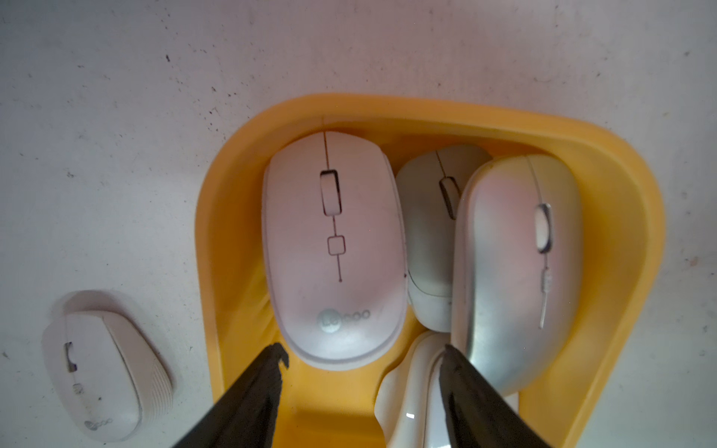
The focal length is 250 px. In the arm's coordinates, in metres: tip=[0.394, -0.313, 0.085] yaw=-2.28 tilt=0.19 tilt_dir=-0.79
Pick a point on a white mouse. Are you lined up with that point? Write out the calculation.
White mouse: at (431, 179)
Going straight down, the gripper lands at: (359, 348)
Gap right in the image ≈ 0.037 m
Gap up in the image ≈ 0.058 m
Image right, in the arm's axes = (cos(yaw), sin(yaw)) = (cos(-2.28), sin(-2.28)) = (-0.651, -0.759)
Image up, in the arm's axes = (-sin(yaw), cos(yaw)) = (0.759, -0.651)
Move = gap right · image right + gap up · image up = 0.037 · (-0.651, -0.759) + 0.058 · (0.759, -0.651) = (0.020, -0.066) m
New position = tip + move = (0.394, -0.313) + (0.020, -0.066) = (0.414, -0.379) m
Length of the move = √(0.020² + (-0.066)²) = 0.069 m
Lined up (within 0.02 m)? 0.069 ≥ 0.02, so no
